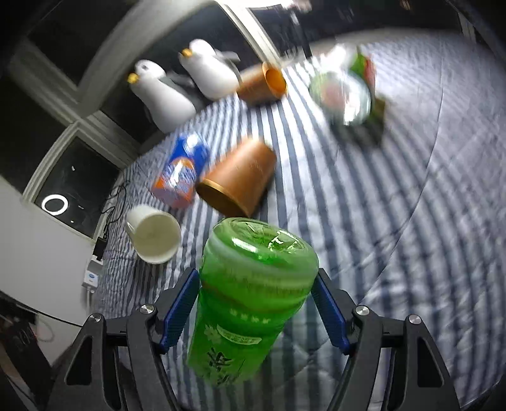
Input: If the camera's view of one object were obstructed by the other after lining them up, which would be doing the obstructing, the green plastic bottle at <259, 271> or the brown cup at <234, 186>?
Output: the green plastic bottle
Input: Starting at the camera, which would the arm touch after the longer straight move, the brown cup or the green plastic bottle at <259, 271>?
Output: the brown cup
